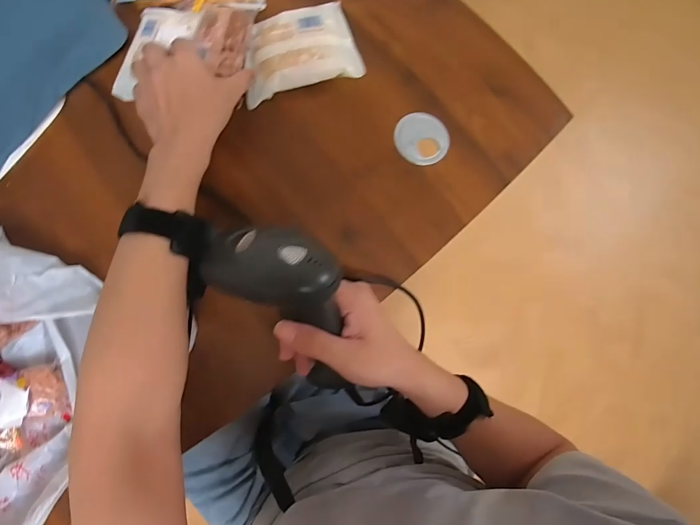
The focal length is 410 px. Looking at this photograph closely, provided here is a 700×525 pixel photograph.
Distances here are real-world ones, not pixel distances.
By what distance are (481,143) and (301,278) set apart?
26.9 cm

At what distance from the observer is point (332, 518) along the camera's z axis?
31.9 centimetres

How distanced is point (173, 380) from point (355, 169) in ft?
0.883

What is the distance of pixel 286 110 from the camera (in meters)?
0.415

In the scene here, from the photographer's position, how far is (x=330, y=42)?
38.2 centimetres

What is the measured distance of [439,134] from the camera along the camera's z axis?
41.7 centimetres

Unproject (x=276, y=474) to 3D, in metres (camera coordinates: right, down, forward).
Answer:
(-0.072, 0.228, 0.390)

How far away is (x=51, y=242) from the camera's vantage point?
1.182 ft

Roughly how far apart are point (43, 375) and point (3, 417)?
0.069 m

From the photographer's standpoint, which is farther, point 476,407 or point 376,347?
point 476,407

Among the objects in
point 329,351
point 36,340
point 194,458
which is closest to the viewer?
point 329,351

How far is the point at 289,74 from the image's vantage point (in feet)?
1.254

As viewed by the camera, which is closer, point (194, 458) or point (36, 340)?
point (36, 340)

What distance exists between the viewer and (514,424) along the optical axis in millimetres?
355

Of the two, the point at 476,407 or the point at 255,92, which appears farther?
the point at 255,92

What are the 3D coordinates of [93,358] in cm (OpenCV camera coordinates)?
(-16.9, 6.7, 22.9)

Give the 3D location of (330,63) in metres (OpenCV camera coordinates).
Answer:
(-0.015, -0.202, 0.381)

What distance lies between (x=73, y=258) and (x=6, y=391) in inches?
6.59

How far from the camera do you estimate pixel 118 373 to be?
0.745ft

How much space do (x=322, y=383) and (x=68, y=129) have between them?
16.01 inches

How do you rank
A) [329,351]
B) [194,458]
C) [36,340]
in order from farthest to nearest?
[194,458] → [36,340] → [329,351]

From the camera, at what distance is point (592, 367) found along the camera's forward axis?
122.9 centimetres

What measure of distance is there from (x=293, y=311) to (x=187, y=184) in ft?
0.434
